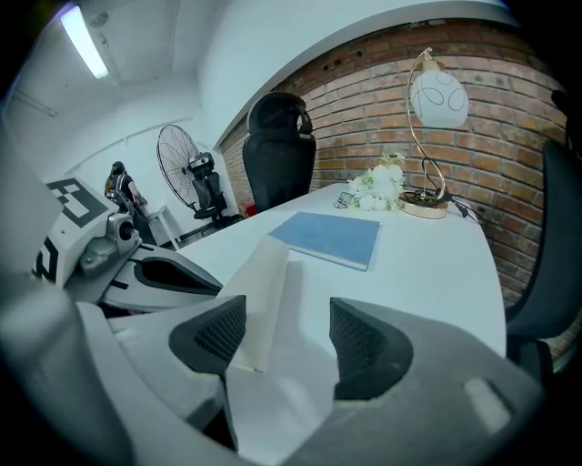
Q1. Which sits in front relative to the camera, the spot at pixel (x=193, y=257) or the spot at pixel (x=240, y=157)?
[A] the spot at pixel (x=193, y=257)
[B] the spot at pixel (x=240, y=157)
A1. [A] the spot at pixel (x=193, y=257)

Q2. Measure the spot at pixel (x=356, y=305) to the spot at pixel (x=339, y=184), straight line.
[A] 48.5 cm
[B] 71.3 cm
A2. [B] 71.3 cm

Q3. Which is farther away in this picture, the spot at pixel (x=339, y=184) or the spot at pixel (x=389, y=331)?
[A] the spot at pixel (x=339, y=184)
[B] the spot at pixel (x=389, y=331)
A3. [A] the spot at pixel (x=339, y=184)

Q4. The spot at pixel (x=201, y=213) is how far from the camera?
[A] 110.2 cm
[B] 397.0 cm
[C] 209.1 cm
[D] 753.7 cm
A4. [C] 209.1 cm

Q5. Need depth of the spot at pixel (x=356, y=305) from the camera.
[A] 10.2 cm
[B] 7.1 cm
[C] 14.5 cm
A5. [B] 7.1 cm

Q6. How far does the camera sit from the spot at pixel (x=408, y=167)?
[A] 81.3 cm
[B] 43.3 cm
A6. [B] 43.3 cm

